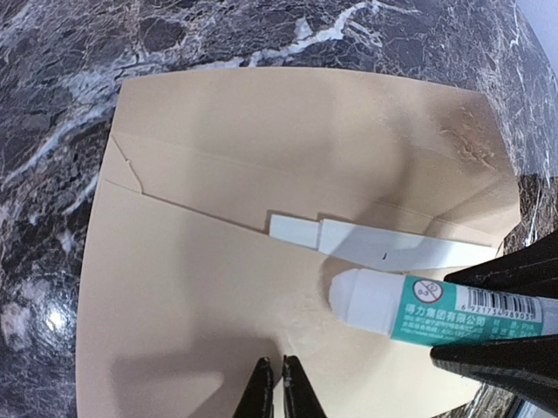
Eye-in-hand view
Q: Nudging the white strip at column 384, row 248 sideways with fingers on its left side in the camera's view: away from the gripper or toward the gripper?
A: Away from the gripper
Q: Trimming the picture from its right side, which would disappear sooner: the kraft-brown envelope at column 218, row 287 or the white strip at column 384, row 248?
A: The white strip
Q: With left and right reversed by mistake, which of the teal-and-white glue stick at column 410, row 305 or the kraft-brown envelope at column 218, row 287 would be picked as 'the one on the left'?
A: The teal-and-white glue stick
